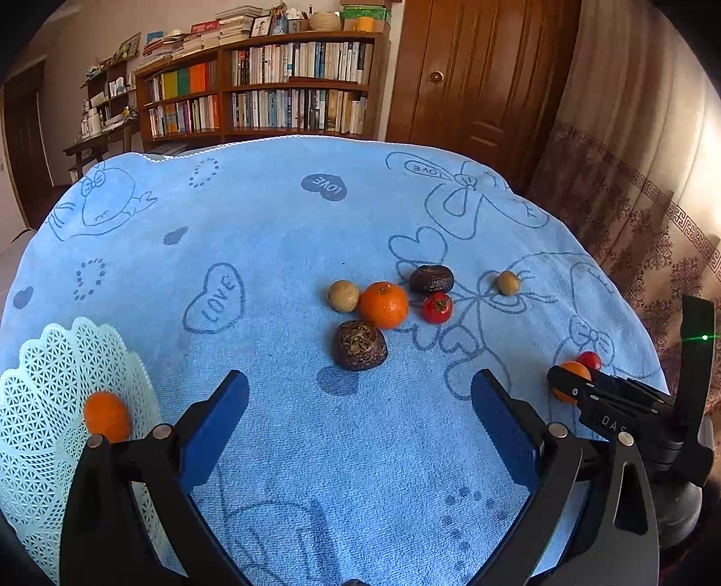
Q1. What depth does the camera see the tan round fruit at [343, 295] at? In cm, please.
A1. About 22.1 cm

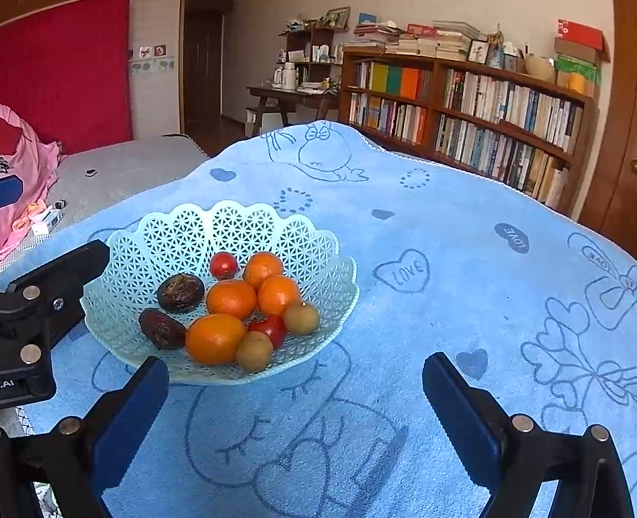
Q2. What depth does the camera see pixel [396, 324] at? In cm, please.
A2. About 27.2 cm

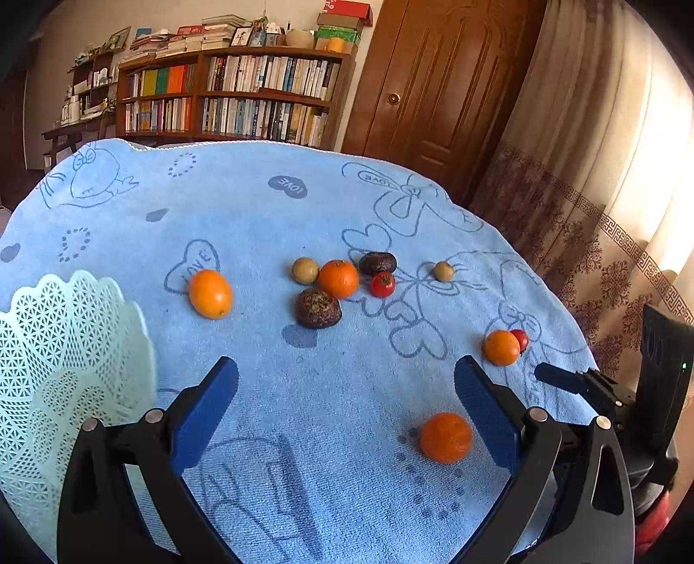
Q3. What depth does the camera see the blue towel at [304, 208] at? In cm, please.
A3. About 36.7 cm

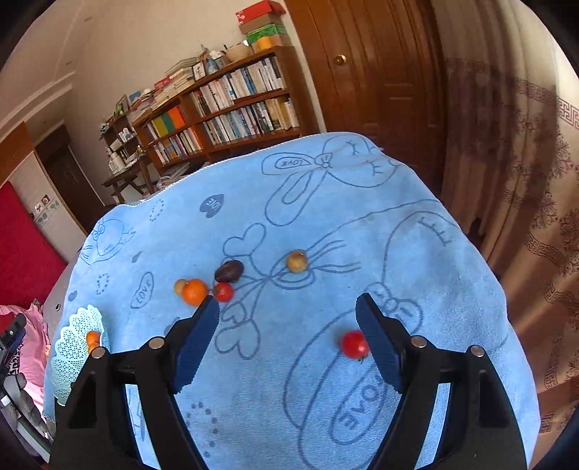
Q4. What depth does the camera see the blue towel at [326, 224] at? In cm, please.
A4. About 32.2 cm

